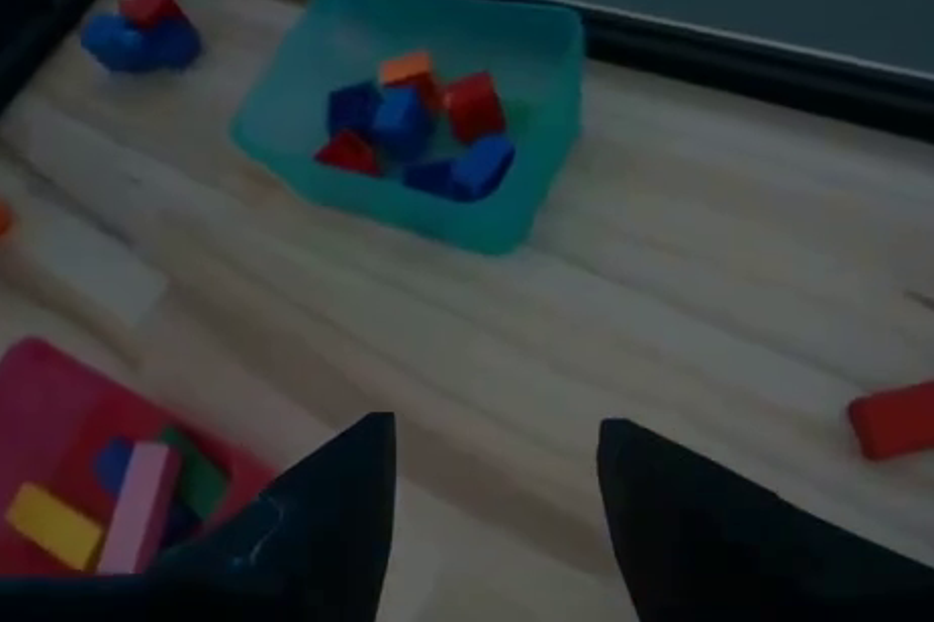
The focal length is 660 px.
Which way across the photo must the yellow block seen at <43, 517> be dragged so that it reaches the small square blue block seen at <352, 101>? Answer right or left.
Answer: right
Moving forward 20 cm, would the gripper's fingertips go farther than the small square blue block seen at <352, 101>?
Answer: nope
